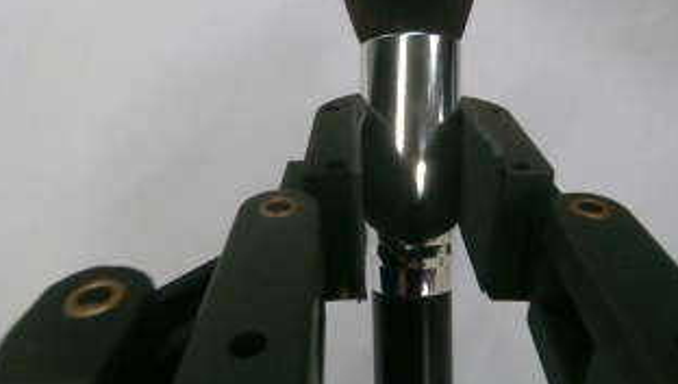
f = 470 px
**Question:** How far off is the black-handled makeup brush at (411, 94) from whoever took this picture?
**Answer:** 0.095 meters.

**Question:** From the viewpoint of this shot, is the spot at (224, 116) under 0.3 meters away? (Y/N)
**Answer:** Y.

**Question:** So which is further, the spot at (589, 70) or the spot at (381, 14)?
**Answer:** The spot at (589, 70).

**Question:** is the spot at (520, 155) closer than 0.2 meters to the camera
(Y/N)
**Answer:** Y.

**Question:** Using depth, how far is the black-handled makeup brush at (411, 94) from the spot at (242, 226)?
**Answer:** 0.044 meters.

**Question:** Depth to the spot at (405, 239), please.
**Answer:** 0.095 meters.

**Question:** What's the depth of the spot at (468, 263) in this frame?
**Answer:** 0.206 meters.

